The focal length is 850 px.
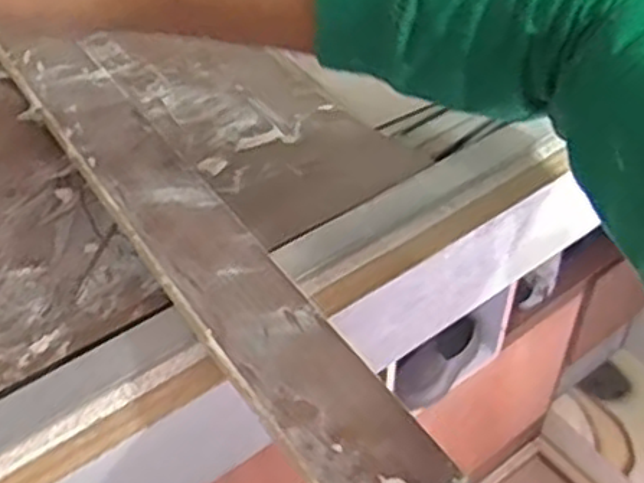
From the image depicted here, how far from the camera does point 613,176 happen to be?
375 millimetres

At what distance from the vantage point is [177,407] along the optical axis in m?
0.40

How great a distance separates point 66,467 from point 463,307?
24.8 centimetres

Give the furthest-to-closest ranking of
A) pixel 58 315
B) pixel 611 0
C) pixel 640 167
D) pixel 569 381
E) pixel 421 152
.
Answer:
1. pixel 569 381
2. pixel 421 152
3. pixel 58 315
4. pixel 611 0
5. pixel 640 167

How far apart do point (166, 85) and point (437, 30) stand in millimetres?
276

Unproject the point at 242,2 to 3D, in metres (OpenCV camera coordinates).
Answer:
(-0.037, -0.112, 0.407)

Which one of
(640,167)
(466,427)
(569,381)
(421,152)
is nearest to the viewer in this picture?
(640,167)

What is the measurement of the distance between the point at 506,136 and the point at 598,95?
6.23 inches

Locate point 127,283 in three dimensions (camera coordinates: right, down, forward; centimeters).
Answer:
(-10.6, 2.3, 47.3)

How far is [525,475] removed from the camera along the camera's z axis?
7.727 feet

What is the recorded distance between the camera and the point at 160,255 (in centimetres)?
43.3

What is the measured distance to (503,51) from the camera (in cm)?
41.6

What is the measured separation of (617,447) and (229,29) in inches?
84.05

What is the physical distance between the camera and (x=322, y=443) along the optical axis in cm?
33.5

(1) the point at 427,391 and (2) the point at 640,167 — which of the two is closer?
(2) the point at 640,167

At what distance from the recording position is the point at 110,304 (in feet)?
1.51

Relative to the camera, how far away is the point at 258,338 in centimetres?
38.1

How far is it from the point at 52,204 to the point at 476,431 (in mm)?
1742

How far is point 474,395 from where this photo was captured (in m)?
2.05

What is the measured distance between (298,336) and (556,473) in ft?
7.09

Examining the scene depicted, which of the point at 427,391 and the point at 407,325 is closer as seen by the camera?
the point at 407,325

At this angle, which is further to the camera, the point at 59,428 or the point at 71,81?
the point at 71,81

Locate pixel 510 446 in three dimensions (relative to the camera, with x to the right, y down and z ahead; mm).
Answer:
(491, 532, 2169)
